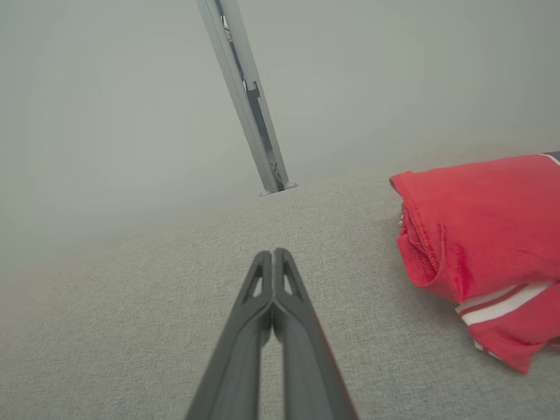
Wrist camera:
Input: is the surface at column 251, row 202 nearer to camera compared to the garment at column 521, row 234
Answer in JSON.
Output: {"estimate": false}
Input: please estimate depth for the surface at column 479, row 244
Measure in inches. Answer in JSON.
Output: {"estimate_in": 8.0}
Input: Straight-line distance, the garment at column 521, row 234 to the surface at column 545, row 382, in inches? Answer in JSON.
Output: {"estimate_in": 3.7}
Input: Depth comparison between the surface at column 163, row 58 and the surface at column 545, row 382: which is farther? Answer in JSON.
Output: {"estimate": "surface at column 163, row 58"}
